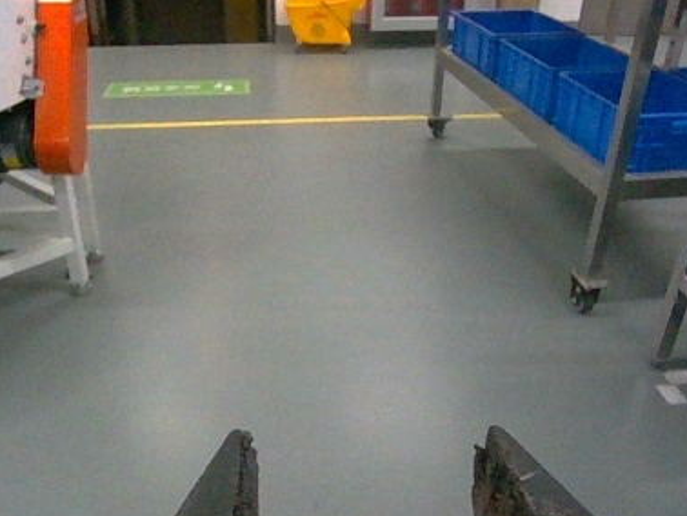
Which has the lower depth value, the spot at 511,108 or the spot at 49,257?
Between the spot at 511,108 and the spot at 49,257, the lens is nearest to the spot at 49,257.
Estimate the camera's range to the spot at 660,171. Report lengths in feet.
The distance between the camera and the spot at 660,171 comes out to 6.4 feet.
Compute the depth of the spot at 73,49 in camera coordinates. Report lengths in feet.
The estimated depth of the spot at 73,49 from the camera is 5.7 feet.
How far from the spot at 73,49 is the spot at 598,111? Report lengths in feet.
The actual distance between the spot at 598,111 and the spot at 73,49 is close to 4.4 feet.
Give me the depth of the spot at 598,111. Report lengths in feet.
Relative to the camera, the spot at 598,111 sits at a depth of 6.6 feet.
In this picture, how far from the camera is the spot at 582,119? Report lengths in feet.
The spot at 582,119 lies at roughly 6.9 feet from the camera.
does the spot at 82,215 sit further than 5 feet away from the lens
yes
